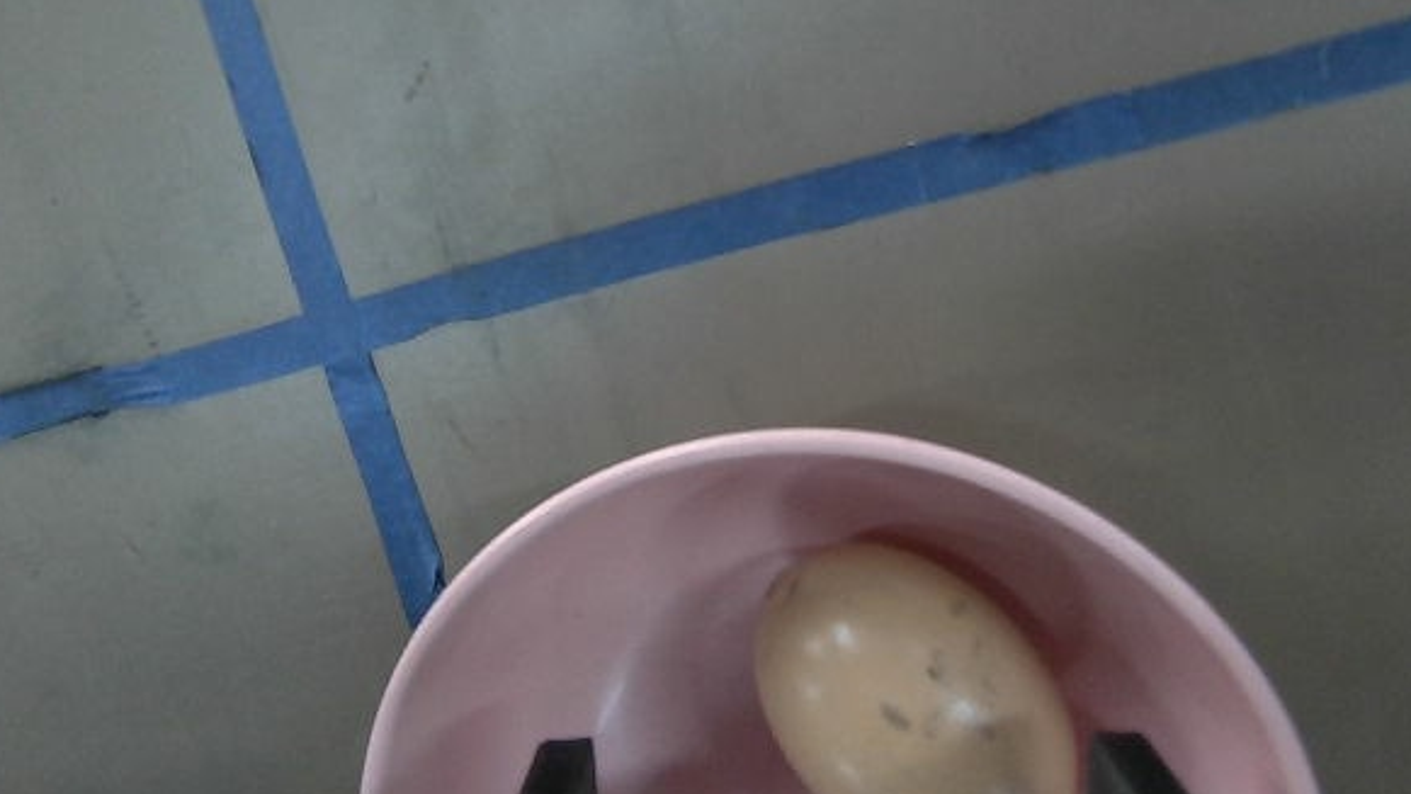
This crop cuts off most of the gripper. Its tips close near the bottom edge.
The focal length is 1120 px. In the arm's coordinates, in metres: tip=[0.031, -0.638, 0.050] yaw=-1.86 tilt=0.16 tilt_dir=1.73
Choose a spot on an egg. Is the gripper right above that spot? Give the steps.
Egg: pixel (914, 707)
Spot straight below the gripper: (841, 748)
Error right in the picture ~ 0.011 m
Error up in the picture ~ 0.008 m
Picture right, in the arm's axes = (cos(yaw), sin(yaw)) = (cos(-1.86), sin(-1.86)) = (-0.285, -0.958)
Picture up, in the arm's axes = (-sin(yaw), cos(yaw)) = (0.958, -0.285)
Move = error right * picture right + error up * picture up = 0.011 * (-0.285, -0.958) + 0.008 * (0.958, -0.285) = (0.005, -0.013) m
New position = tip + move = (0.031, -0.638) + (0.005, -0.013) = (0.036, -0.651) m
Distance to move = sqrt(0.005**2 + (-0.013)**2) = 0.014 m
Lined up (within 0.02 m)? 0.014 < 0.02, so yes
